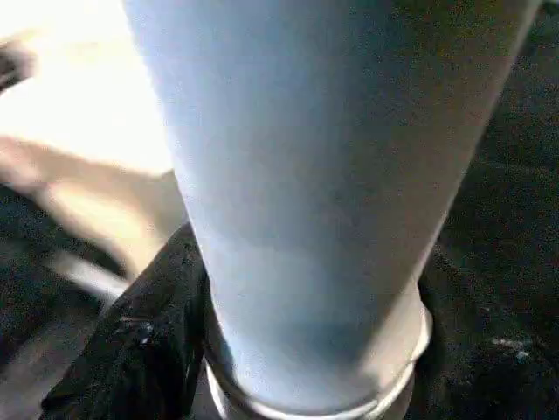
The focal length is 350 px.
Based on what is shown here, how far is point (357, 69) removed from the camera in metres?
0.038

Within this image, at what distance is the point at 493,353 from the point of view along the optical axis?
0.202 feet

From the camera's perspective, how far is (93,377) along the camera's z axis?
57 millimetres

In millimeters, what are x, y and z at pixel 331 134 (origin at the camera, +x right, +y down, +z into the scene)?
(6, -10, 42)

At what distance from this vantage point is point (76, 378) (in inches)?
2.23

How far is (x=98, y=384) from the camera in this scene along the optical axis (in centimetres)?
5.6

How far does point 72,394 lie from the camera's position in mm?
54

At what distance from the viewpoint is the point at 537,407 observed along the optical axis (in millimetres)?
56

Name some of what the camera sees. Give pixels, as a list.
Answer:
- leg (323, 175)

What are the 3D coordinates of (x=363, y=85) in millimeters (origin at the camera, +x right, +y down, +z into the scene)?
(9, -14, 38)

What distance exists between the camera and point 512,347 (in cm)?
6.0
